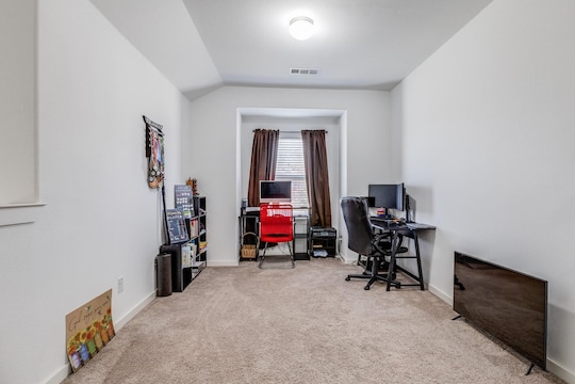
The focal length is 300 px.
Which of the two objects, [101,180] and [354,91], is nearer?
[101,180]

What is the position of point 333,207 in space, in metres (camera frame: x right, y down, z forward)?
(0.86, 0.28, 5.43)

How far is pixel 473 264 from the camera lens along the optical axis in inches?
93.8

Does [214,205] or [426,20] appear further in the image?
[214,205]

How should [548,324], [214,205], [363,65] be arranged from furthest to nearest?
[214,205] → [363,65] → [548,324]

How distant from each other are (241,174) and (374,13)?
3366 millimetres

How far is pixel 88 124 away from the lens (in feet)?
7.07

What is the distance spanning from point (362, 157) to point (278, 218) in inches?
64.5

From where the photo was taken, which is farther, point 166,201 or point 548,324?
point 166,201

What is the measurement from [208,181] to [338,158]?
89.7 inches

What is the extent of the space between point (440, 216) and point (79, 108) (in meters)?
3.38

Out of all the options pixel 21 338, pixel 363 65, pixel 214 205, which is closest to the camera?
pixel 21 338

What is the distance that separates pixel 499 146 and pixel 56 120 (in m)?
3.12

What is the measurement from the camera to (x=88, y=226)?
7.08 feet

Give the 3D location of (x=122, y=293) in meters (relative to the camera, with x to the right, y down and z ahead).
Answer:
(-1.40, 0.87, 2.63)

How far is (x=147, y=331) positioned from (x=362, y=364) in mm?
1733

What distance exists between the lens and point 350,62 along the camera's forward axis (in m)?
3.61

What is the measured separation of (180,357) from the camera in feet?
6.94

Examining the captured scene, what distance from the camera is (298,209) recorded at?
213 inches

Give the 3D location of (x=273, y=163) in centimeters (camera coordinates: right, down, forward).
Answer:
(-24, -50, 526)

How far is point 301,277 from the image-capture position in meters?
3.97

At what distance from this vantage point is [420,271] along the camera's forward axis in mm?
3466

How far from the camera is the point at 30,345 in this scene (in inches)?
65.1
